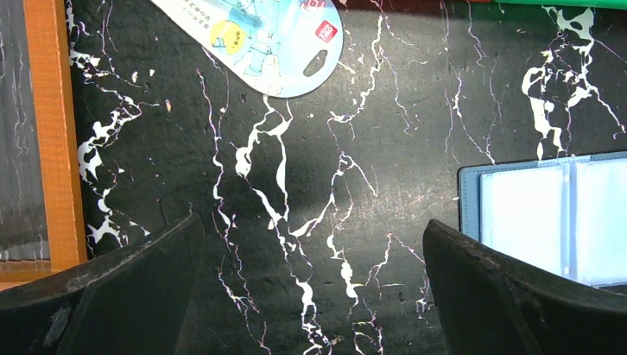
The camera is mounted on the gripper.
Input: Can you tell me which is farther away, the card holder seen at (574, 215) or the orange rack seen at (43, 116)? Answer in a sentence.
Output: Of the card holder seen at (574, 215) and the orange rack seen at (43, 116), the more remote from the camera is the card holder.
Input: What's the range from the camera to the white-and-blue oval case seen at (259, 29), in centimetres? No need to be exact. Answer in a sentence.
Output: The distance between the lens and the white-and-blue oval case seen at (259, 29) is 25 cm.
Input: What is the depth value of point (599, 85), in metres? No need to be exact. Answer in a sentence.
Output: In camera coordinates, point (599, 85) has a depth of 0.27 m.
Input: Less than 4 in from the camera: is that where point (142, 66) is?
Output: No
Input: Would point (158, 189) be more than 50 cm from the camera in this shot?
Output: No
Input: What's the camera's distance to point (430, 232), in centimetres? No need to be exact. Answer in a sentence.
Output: In this image, the depth of point (430, 232) is roughly 14 cm.
